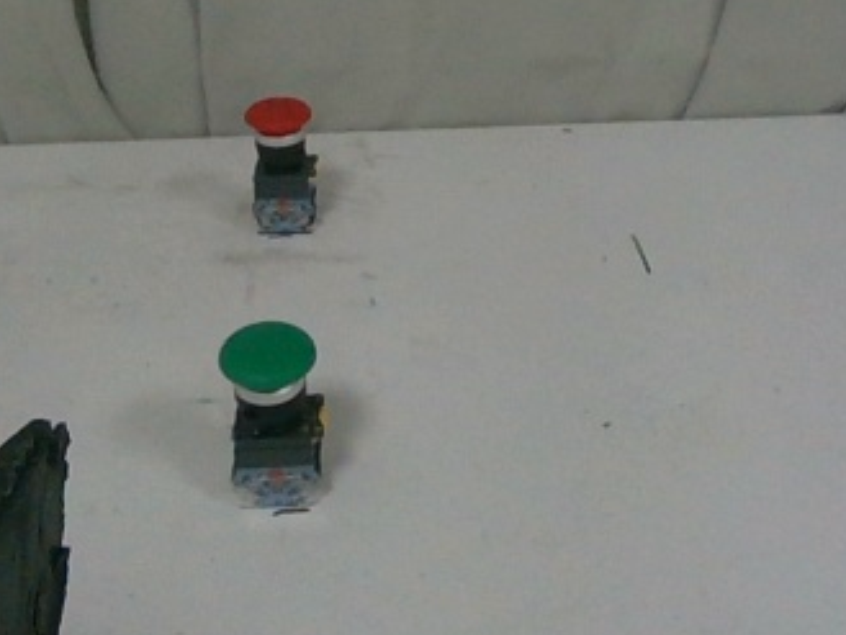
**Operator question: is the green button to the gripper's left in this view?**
Yes.

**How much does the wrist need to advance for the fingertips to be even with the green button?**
23.6 cm.

